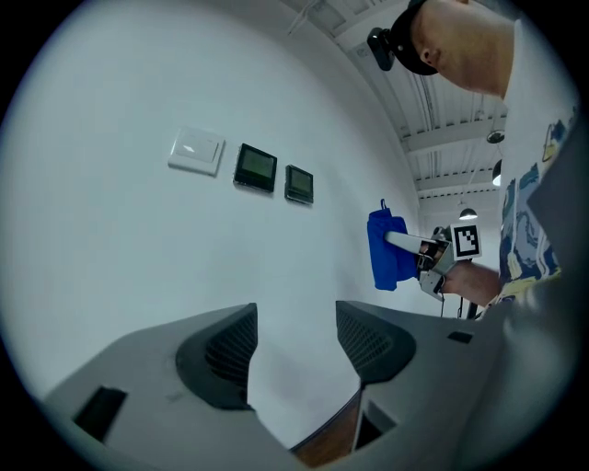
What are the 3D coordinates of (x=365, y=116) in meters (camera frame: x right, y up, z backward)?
(0.518, 0.875, -0.774)

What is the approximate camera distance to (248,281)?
9.93 inches

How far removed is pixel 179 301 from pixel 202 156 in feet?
0.824

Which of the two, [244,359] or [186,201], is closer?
[244,359]

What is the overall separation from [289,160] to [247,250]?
0.807 ft

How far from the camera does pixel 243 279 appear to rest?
246mm

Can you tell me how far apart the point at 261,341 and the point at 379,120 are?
1.813 metres

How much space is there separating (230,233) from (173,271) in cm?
11.7

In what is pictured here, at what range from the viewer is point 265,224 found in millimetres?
283

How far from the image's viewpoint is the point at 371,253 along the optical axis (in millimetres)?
268

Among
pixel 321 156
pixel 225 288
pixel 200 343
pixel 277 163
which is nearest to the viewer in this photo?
pixel 200 343

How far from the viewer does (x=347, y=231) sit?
461 mm

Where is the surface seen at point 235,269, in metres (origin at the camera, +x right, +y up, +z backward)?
(-0.111, -0.063, -0.239)

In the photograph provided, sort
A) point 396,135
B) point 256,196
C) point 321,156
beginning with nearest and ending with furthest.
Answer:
1. point 256,196
2. point 321,156
3. point 396,135

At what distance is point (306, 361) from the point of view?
0.317m

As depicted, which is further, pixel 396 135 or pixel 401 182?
pixel 396 135

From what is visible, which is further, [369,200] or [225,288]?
[369,200]

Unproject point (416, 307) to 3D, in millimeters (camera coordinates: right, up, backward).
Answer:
(1402, -850, -1198)

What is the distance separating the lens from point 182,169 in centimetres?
18.7

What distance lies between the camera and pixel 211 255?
21.5 cm

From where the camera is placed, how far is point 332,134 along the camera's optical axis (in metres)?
0.462

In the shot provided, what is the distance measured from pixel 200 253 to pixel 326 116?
0.626 meters

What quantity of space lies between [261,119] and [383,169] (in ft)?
2.778
